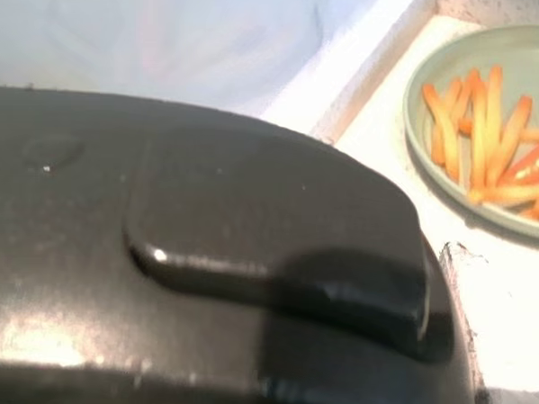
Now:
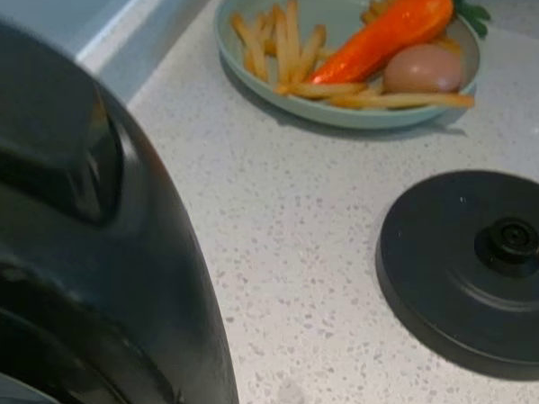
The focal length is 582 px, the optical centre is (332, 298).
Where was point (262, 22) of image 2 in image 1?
[457, 91]
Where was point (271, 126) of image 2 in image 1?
[457, 228]
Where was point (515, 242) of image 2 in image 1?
out of view
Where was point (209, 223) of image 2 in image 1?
hidden
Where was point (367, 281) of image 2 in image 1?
out of view
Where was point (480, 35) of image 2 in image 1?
out of view
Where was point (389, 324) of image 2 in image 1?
out of view
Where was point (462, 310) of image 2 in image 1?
out of view
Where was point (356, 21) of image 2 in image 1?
out of view
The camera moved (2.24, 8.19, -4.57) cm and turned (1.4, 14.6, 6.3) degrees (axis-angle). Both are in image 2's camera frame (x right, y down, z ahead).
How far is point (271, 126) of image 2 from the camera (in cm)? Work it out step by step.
Same point in image 1: (457, 228)
Lens distortion: small
Without the rotation = (457, 228) rotated by (-1.4, -14.6, -6.3) degrees = (300, 239)
Shift in y = 239 - 126 = 113 px
Pixels from centre = 239 - 298 = -59 px
Depth = (focal length * move down - pixels from centre * move ahead) / shift = (582 * 8.19 - (-59) * (-4.57)) / 113 = (4766.58 - 269.63) / 113 = 4496.95 / 113 = 39.8 cm
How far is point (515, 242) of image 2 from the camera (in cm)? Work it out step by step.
Same point in image 1: out of view, so can't triangulate
Depth ≈ 31.4 cm
